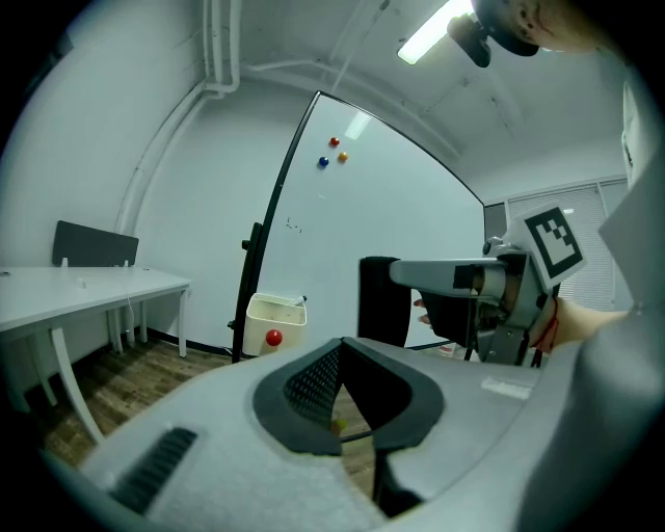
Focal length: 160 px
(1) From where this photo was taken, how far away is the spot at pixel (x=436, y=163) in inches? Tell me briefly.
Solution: Approximately 24.0 in.
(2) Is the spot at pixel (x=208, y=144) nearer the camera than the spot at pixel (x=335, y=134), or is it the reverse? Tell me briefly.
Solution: The spot at pixel (x=335, y=134) is in front.
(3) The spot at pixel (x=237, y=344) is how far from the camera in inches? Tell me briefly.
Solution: I'd say 12.8 in.
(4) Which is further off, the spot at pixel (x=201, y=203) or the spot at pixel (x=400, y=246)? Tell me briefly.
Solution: The spot at pixel (x=201, y=203) lies farther out.
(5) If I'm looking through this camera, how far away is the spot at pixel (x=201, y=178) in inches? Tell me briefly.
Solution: 44.0 in from the camera.
